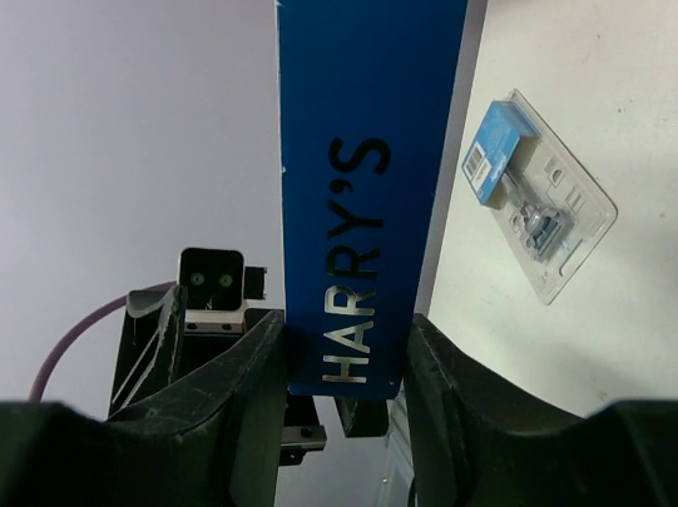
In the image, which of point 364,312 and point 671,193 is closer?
point 364,312

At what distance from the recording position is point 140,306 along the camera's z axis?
25.7 centimetres

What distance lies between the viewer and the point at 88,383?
0.583 metres

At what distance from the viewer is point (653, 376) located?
30.3cm

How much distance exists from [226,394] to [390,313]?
0.172ft

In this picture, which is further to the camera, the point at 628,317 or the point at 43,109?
the point at 43,109

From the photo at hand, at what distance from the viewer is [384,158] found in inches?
4.00

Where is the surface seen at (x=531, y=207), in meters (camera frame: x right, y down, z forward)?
(0.165, -0.039, 0.417)

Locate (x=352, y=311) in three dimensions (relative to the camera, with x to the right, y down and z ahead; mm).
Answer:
(4, 14, 124)

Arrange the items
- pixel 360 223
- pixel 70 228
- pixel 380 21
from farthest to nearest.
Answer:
pixel 70 228 → pixel 360 223 → pixel 380 21

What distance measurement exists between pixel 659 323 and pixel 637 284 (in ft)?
0.099

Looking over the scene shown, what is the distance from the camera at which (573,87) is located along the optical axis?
0.397 metres

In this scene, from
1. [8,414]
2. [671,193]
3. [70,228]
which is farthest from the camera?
[70,228]

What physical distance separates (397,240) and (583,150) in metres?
0.330

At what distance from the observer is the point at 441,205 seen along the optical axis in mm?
622

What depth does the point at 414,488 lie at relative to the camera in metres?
0.611

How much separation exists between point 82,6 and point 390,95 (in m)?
0.518

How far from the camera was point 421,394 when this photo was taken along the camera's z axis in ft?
0.332

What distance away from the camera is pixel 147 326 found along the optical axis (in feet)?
0.787

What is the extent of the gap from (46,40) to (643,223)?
1.805 feet

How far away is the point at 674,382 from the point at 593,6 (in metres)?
0.287

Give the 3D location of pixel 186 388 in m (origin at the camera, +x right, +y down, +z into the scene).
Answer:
(-0.027, 0.024, 0.087)

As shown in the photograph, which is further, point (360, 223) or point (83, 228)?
point (83, 228)
